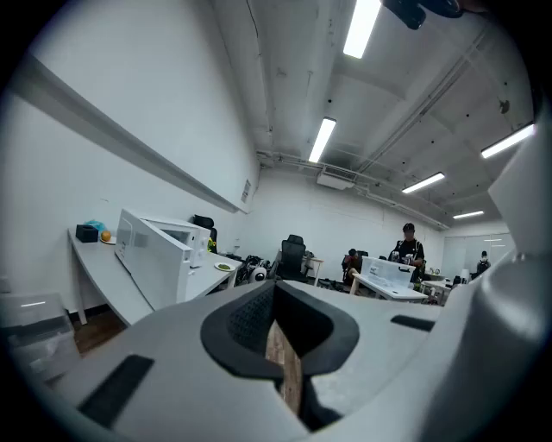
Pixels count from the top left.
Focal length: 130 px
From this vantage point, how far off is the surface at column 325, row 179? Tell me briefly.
3.40 m or so.
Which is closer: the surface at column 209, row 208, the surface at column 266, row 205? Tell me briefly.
The surface at column 209, row 208.
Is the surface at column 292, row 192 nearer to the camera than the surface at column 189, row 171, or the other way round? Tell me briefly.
The surface at column 189, row 171, I think.
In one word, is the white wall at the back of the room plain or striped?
Plain
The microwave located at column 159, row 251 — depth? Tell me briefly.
0.28 m or so.
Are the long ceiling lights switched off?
No, the long ceiling lights are on.
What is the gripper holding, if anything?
Nothing
